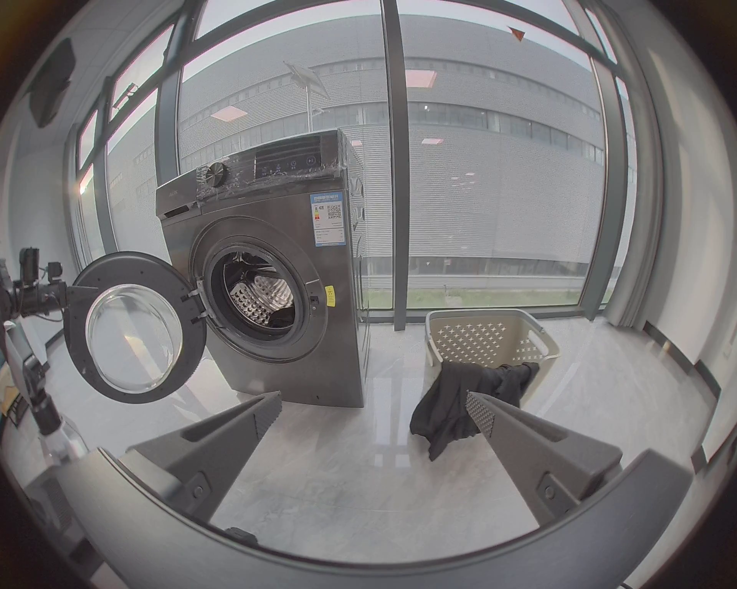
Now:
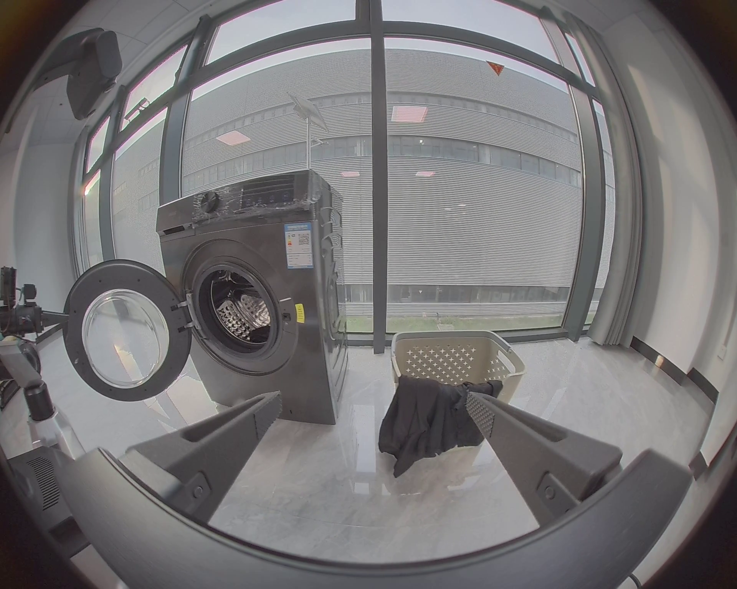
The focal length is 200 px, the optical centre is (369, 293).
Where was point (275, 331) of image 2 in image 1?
[301, 315]
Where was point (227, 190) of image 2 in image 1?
[236, 159]
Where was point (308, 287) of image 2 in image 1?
[340, 266]
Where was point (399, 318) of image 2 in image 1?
[419, 293]
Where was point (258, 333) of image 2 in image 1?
[277, 316]
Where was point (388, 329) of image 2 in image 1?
[408, 305]
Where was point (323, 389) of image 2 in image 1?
[352, 373]
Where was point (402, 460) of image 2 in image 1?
[439, 444]
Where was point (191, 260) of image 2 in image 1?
[199, 244]
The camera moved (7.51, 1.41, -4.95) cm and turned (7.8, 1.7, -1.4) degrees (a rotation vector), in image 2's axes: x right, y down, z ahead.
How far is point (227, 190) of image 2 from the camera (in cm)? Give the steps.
Match in image 1: (236, 159)
Lens distortion: too large to triangulate
Depth by eye ≈ 42.3 cm
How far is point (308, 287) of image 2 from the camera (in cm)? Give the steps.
Match in image 1: (340, 266)
Lens distortion: small
With the camera's turn undone = (340, 266) rotated by (-7.8, -1.7, 1.4) degrees = (335, 293)
Disparity in x = 335 - 308 = 27 px
Pixels from centre = 335 - 369 = -34 px
Depth = (focal length · move right - pixels from centre · move ahead) / disparity = (200 · 7.51 - (-34) · (-4.95)) / 27 = (1502 - 168.3) / 27 = 1333.7 / 27 = 49.4 cm
